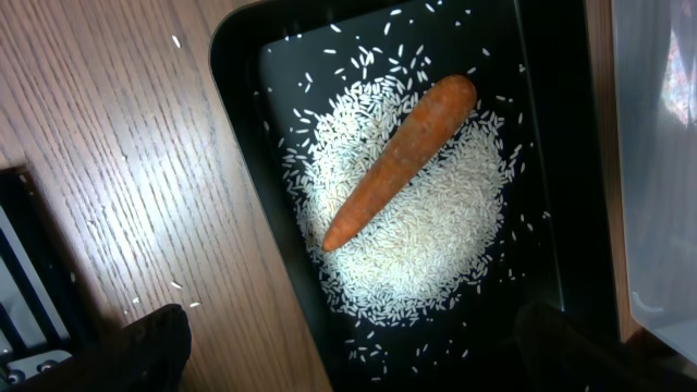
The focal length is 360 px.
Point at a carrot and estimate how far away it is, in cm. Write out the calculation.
Pixel: (437, 118)
Edge pixels: (324, 241), (469, 80)
Size in the image = √((469 - 324)² + (241 - 80)²) = 217 px
Actual size ≈ 12.6 cm
Depth = focal length · actual size / size in the image = 360 · 12.6 / 217 = 20.9 cm
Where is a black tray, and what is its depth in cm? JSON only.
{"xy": [528, 31], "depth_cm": 21.0}
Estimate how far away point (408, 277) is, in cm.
24.4
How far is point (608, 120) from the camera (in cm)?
23.5
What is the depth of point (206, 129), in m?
0.21
